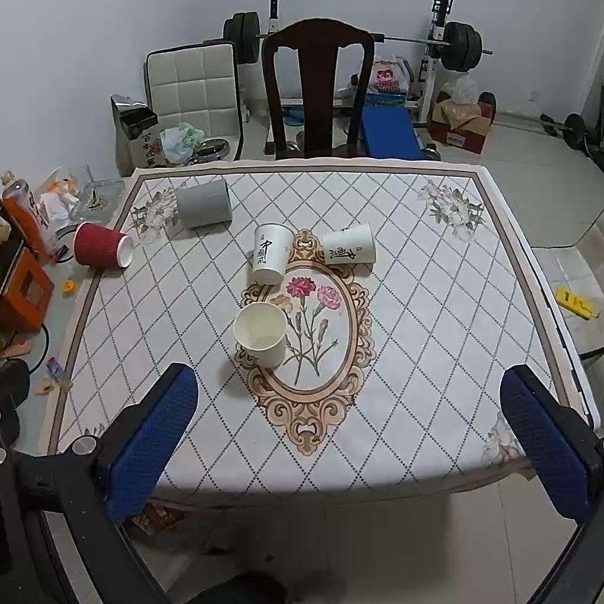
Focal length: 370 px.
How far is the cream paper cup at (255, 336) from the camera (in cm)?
52.7
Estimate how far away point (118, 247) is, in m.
0.589
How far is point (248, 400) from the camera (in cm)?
49.5
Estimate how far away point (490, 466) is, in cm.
45.0
